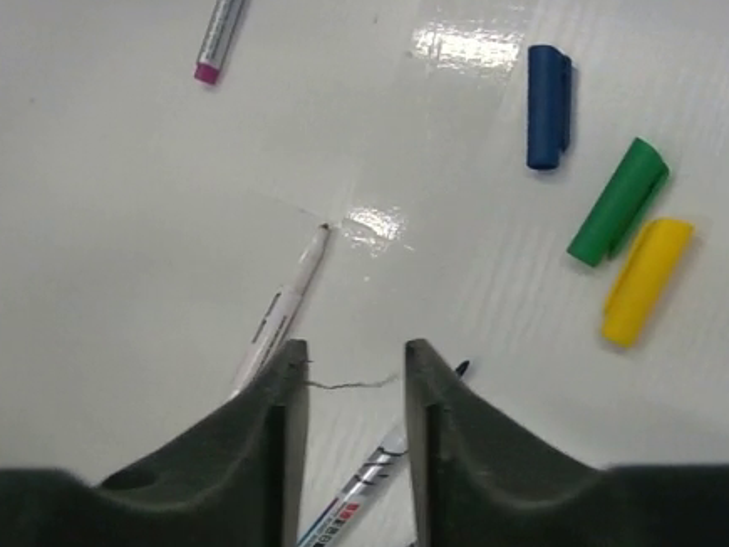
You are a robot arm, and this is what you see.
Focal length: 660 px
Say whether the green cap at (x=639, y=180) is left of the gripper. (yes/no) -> no
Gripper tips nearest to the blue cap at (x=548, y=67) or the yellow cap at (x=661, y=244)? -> the yellow cap
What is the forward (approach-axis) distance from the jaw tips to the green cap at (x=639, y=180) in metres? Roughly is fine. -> about 0.07 metres
